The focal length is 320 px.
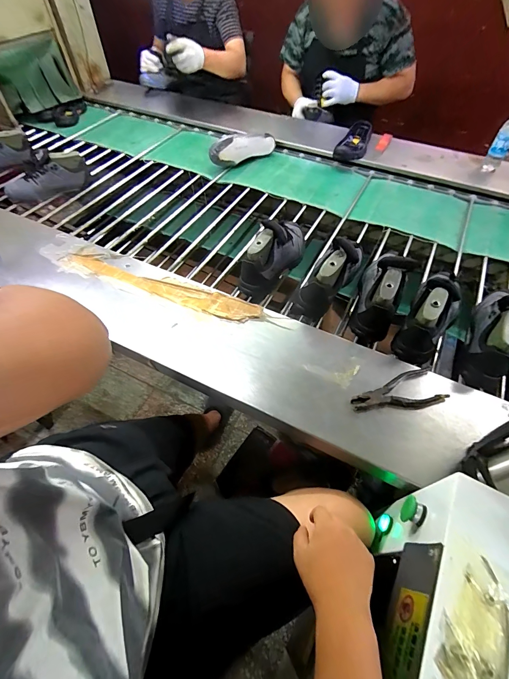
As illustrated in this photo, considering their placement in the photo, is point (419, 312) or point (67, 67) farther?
point (67, 67)

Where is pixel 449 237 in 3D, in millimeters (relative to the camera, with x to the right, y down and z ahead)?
(617, -322, 1022)

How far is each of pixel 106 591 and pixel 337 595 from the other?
24.2 centimetres

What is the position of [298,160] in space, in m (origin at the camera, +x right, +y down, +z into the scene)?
(0.184, -0.748, 1.346)

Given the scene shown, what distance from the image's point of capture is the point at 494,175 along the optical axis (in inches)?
48.22

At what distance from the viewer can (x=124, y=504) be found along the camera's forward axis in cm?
46.9

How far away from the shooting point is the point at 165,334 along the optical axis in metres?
0.728

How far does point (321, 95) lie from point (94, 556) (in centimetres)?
194.1

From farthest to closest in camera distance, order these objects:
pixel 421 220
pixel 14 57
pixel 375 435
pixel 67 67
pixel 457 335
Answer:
pixel 67 67 → pixel 14 57 → pixel 457 335 → pixel 421 220 → pixel 375 435

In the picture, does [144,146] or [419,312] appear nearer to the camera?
[419,312]

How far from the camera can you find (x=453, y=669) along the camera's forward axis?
31.0cm

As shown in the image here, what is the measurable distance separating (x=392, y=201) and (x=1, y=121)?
5.243 ft

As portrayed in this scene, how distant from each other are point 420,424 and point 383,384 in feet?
0.321

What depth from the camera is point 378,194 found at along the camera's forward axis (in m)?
1.199

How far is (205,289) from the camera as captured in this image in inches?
32.20

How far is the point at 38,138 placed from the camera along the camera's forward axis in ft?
4.639

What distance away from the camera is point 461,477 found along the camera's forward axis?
42.0 cm

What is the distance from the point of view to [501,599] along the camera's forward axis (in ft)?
1.127

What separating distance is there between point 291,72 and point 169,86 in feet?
2.168

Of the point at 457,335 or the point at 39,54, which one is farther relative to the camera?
the point at 39,54

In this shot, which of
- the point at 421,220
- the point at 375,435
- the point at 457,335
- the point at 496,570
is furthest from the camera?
the point at 457,335

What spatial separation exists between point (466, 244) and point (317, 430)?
829 millimetres

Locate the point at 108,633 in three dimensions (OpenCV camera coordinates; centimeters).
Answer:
(-13.4, 27.1, 29.8)
